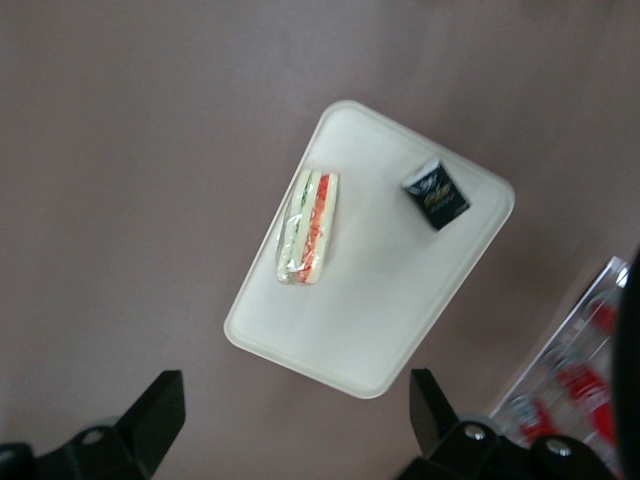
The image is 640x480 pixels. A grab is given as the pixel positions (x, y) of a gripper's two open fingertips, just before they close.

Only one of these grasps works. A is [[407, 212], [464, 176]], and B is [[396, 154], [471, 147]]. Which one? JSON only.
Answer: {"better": "A", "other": "slips"}

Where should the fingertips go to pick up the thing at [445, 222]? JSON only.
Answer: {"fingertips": [[409, 210], [459, 174]]}

